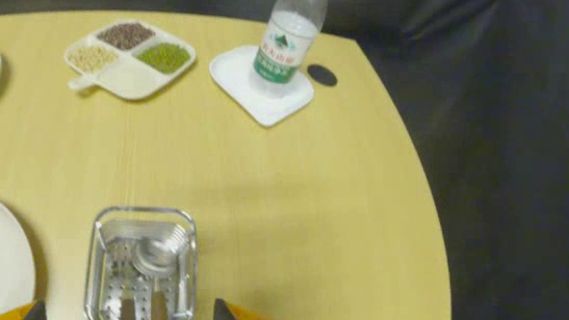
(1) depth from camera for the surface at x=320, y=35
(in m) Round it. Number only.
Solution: 0.66
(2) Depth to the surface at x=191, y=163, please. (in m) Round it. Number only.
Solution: 0.39
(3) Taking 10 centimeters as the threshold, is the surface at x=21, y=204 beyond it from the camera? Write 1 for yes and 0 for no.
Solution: 1
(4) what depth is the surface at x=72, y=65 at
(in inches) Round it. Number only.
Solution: 16
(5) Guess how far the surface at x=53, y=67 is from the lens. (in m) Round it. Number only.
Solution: 0.41
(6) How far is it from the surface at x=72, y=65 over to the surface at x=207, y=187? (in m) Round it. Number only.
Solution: 0.28
